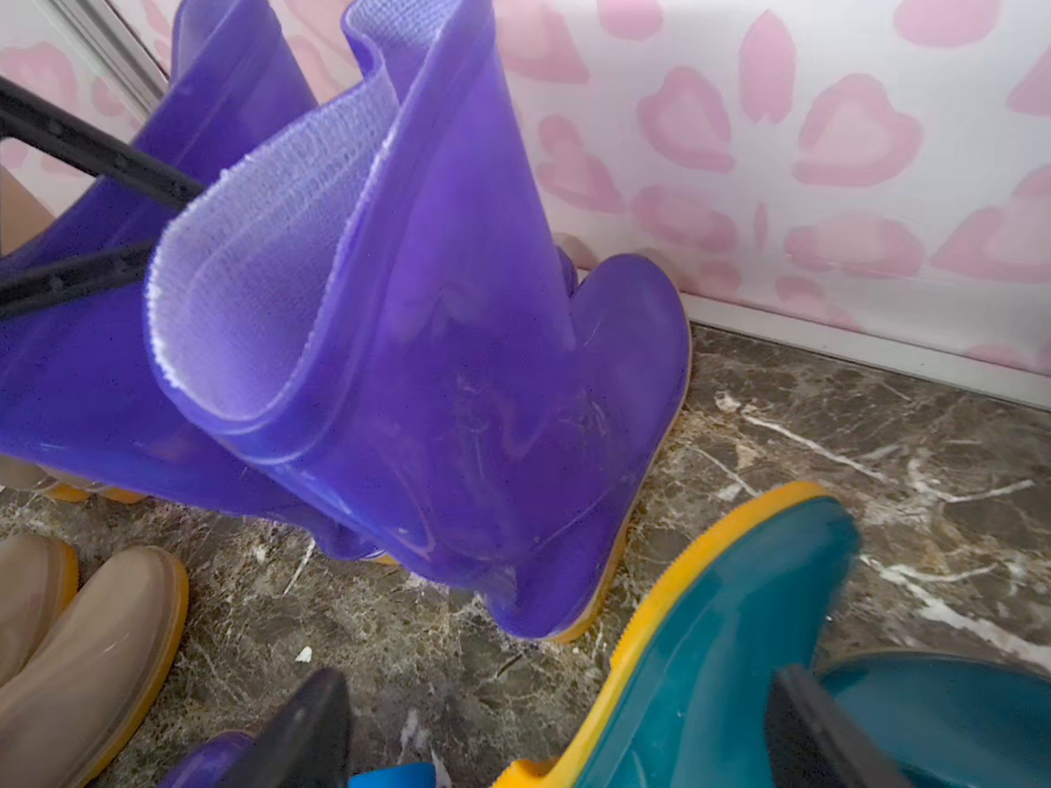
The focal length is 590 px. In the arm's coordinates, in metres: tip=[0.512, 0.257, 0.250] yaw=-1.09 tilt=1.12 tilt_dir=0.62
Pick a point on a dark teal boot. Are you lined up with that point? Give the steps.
Dark teal boot: pixel (675, 702)
Spot straight below the gripper: (675, 778)
Error right in the picture ≈ 0.003 m
Error up in the picture ≈ 0.023 m
Picture right, in the arm's axes = (cos(yaw), sin(yaw)) = (cos(-1.09), sin(-1.09)) = (0.462, -0.887)
Picture up, in the arm's axes = (-sin(yaw), cos(yaw)) = (0.887, 0.462)
Move = error right × picture right + error up × picture up = 0.003 × (0.462, -0.887) + 0.023 × (0.887, 0.462) = (0.022, 0.008) m
New position = tip + move = (0.512, 0.257) + (0.022, 0.008) = (0.534, 0.265) m
Distance to move = √(0.022² + 0.008²) = 0.023 m
Lined up (within 0.02 m)? 0.023 ≥ 0.02, so no
